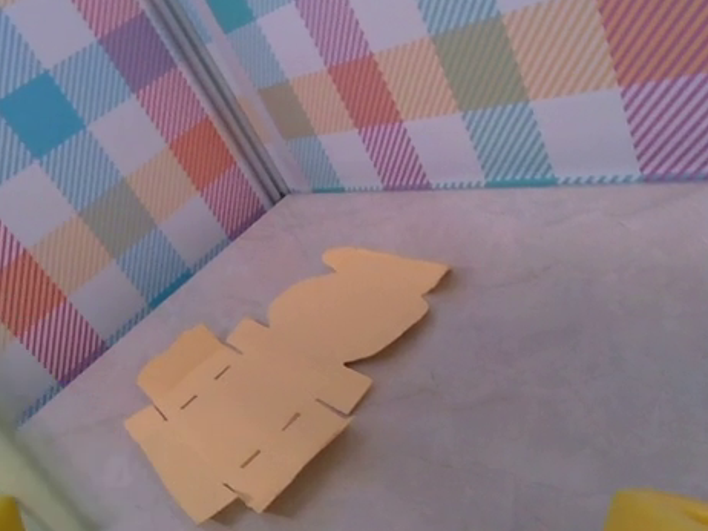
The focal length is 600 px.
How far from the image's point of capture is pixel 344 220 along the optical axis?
0.785 metres

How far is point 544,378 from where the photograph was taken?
0.416 m

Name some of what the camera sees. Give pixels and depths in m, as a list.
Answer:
- orange blank [281, 372]: 0.563 m

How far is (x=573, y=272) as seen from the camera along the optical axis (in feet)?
1.619

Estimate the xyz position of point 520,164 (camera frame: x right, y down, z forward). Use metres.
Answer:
(0.176, -0.107, 0.667)

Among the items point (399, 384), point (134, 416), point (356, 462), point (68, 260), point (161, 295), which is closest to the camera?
point (356, 462)

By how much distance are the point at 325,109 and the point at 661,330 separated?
54.6 cm

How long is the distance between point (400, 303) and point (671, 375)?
24.4cm

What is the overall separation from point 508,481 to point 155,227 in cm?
70.8

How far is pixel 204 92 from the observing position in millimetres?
947

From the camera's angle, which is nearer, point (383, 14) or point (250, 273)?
point (383, 14)

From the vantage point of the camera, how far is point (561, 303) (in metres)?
0.471

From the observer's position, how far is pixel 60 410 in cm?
71.9

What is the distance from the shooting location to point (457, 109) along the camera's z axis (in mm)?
676

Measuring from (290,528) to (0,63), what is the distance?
0.707 meters

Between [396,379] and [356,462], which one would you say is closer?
[356,462]

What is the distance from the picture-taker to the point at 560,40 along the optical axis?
0.552 meters

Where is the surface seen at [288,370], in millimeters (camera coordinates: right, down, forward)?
(-61, 98, 557)
